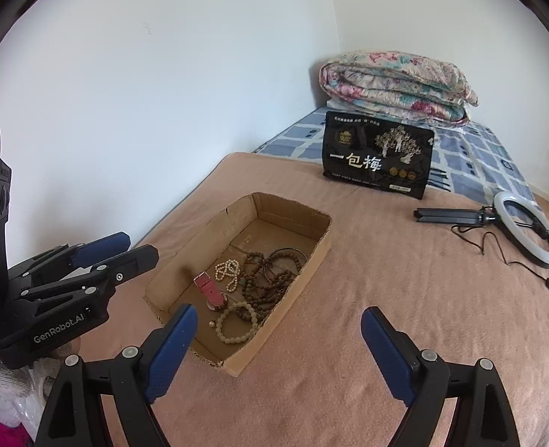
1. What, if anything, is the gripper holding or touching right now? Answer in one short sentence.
The gripper doesn't appear to be holding anything.
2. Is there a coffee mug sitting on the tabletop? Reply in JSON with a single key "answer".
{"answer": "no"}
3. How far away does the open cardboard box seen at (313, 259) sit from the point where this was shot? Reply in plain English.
29.1 centimeters.
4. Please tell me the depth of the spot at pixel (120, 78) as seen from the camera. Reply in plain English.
Approximately 31.2 centimeters.
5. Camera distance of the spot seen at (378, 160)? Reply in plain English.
Looks like 43.0 centimeters.
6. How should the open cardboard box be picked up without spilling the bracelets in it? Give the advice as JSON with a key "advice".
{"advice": "Grip it by its side walls and lift slowly, keeping it level so the loose items inside don't slide out."}
